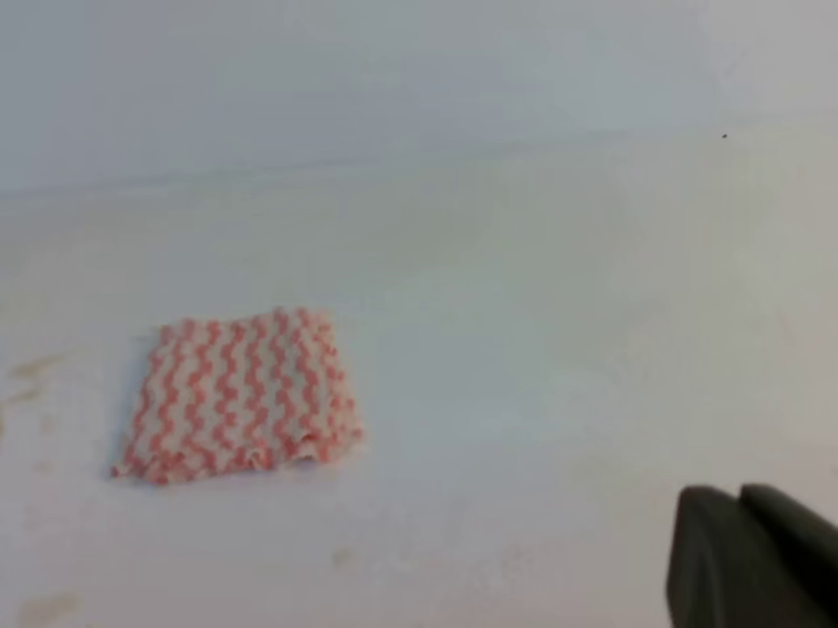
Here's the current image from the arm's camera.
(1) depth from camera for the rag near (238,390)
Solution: 0.372 m
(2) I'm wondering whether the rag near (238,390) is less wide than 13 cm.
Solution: Yes
